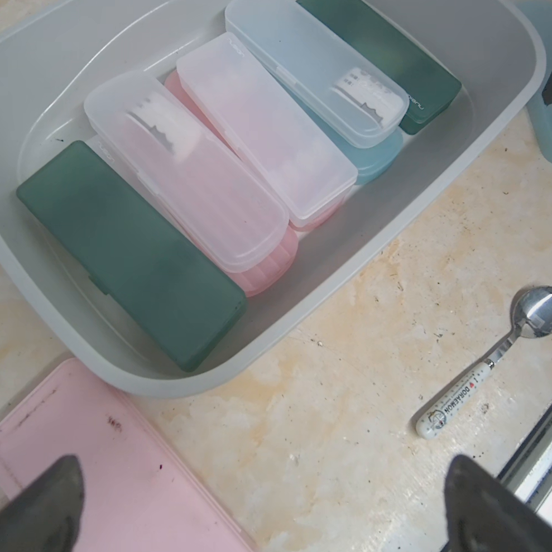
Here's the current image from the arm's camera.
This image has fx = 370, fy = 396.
Would the NumPy slice img[:, img.shape[1] // 2:] include the part of the light grey storage box seen at <137, 18>?
Answer:
No
If an object sitting exactly at the photo's centre swapped places with the pink case seen at <152, 521>, which way would the pink case seen at <152, 521> move, left or right?
Answer:
Right
